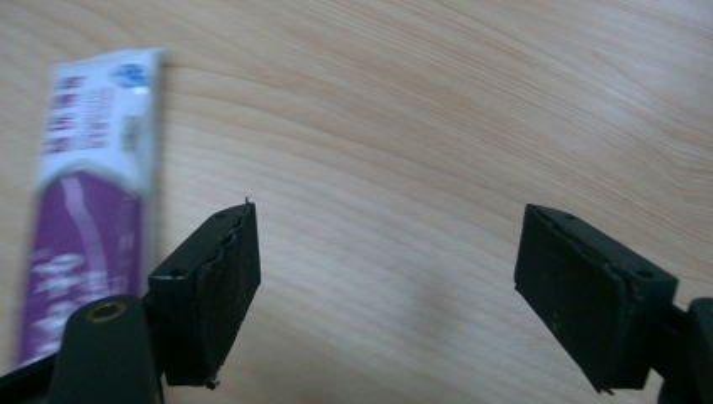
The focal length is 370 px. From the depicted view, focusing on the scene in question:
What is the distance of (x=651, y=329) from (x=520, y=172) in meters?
0.104

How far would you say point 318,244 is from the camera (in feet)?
0.464

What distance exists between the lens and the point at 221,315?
0.242ft

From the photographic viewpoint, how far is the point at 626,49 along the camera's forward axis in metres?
0.190

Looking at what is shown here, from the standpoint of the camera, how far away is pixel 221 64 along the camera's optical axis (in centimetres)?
16.9

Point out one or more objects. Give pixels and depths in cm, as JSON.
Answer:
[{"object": "tube", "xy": [83, 194], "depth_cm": 12.3}]

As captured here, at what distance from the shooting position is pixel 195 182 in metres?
0.147

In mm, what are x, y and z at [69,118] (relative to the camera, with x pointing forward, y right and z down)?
(135, -107, -31)

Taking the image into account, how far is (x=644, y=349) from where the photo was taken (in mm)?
65

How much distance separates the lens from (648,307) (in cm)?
6.2

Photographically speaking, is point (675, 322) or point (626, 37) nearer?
point (675, 322)

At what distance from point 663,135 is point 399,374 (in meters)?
0.166

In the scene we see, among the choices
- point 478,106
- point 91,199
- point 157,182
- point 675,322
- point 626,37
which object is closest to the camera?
point 675,322

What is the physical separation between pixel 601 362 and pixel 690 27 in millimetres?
227

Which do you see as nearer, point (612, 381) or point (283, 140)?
point (612, 381)

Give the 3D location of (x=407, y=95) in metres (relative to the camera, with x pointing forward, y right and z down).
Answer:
(0.170, 0.024, -0.050)

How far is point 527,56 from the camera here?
18.4 centimetres

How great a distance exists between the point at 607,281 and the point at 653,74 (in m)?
0.178
